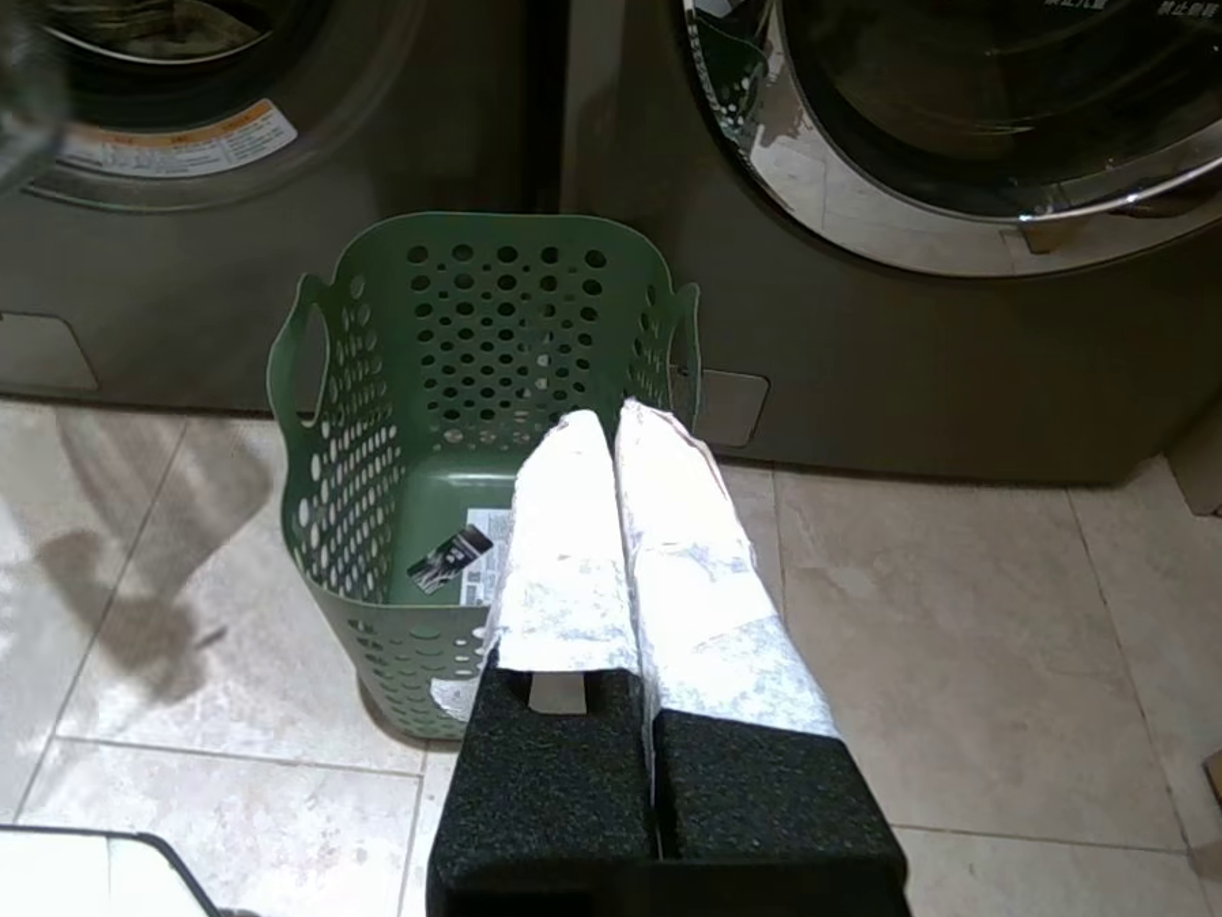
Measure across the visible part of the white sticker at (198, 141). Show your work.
Physical span ≈ 20.2 cm
Endpoints: (66, 160), (294, 129)
Span in pixels = √((294 − 66)² + (160 − 129)²) = 230 px
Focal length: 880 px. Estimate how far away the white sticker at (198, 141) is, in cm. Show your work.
Distance = focal length × physical span ÷ span in pixels = 880 × 20.2 ÷ 230 = 77.3 cm
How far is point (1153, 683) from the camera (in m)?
0.86
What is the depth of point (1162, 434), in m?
0.91
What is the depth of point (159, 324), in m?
0.91
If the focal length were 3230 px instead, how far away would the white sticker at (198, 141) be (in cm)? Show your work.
Distance = focal length × physical span ÷ span in pixels = 3230 × 20.2 ÷ 230 = 283.7 cm
